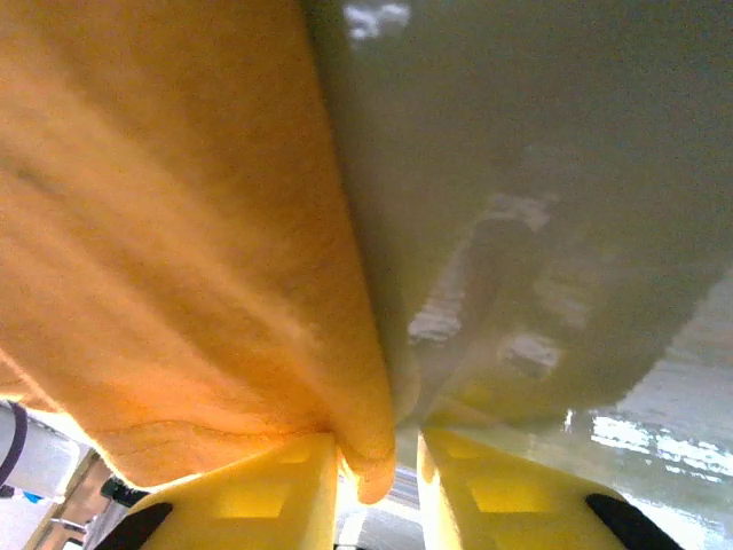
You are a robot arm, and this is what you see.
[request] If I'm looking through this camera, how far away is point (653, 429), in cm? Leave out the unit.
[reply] 6.4
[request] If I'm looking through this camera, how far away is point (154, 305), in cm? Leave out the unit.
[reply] 6.6
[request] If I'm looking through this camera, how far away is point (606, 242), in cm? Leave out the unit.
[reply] 4.0
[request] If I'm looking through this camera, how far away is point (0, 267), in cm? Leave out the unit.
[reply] 6.9
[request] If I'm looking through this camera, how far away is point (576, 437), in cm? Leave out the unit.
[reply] 7.5
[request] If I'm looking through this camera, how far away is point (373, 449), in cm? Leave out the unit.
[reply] 8.5
